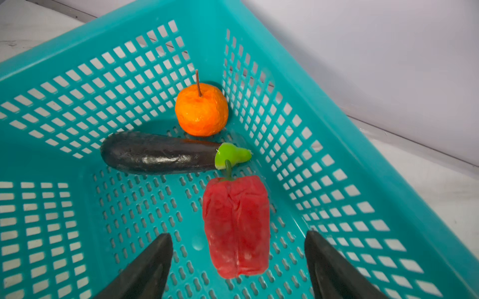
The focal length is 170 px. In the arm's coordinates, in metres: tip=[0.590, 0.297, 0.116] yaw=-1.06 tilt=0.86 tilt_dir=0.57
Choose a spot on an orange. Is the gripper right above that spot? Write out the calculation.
Orange: at (202, 112)
Spot straight below the gripper: (237, 235)
Error right in the image ≈ -0.037 m
Error up in the image ≈ 0.106 m
Image right, in the arm's axes = (cos(yaw), sin(yaw)) = (cos(-1.06), sin(-1.06)) = (0.489, -0.872)
Image up, in the arm's axes = (-sin(yaw), cos(yaw)) = (0.872, 0.489)
Move = error right × image right + error up × image up = -0.037 × (0.489, -0.872) + 0.106 × (0.872, 0.489) = (0.074, 0.084) m
Target = tip + move = (0.590, 0.297) + (0.074, 0.084) = (0.664, 0.381) m
Distance to move = √(0.074² + 0.084²) = 0.112 m
Lined up (within 0.02 m)? 0.112 ≥ 0.02, so no
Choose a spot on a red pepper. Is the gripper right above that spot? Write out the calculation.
Red pepper: at (235, 199)
Spot straight below the gripper: (237, 235)
Error right in the image ≈ -0.002 m
Error up in the image ≈ 0.023 m
Image right, in the arm's axes = (cos(yaw), sin(yaw)) = (cos(-1.06), sin(-1.06)) = (0.489, -0.872)
Image up, in the arm's axes = (-sin(yaw), cos(yaw)) = (0.872, 0.489)
Move = error right × image right + error up × image up = -0.002 × (0.489, -0.872) + 0.023 × (0.872, 0.489) = (0.019, 0.013) m
Target = tip + move = (0.590, 0.297) + (0.019, 0.013) = (0.609, 0.310) m
Distance to move = √(0.019² + 0.013²) = 0.023 m
Lined up (within 0.02 m)? 0.023 ≥ 0.02, so no
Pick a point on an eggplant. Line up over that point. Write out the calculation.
Eggplant: at (138, 153)
Spot straight below the gripper: (237, 235)
Error right in the image ≈ -0.100 m
Error up in the image ≈ 0.067 m
Image right, in the arm's axes = (cos(yaw), sin(yaw)) = (cos(-1.06), sin(-1.06)) = (0.489, -0.872)
Image up, in the arm's axes = (-sin(yaw), cos(yaw)) = (0.872, 0.489)
Move = error right × image right + error up × image up = -0.100 × (0.489, -0.872) + 0.067 × (0.872, 0.489) = (0.010, 0.120) m
Target = tip + move = (0.590, 0.297) + (0.010, 0.120) = (0.600, 0.417) m
Distance to move = √(0.010² + 0.120²) = 0.120 m
Lined up before moving (within 0.02 m)? 0.120 ≥ 0.02, so no
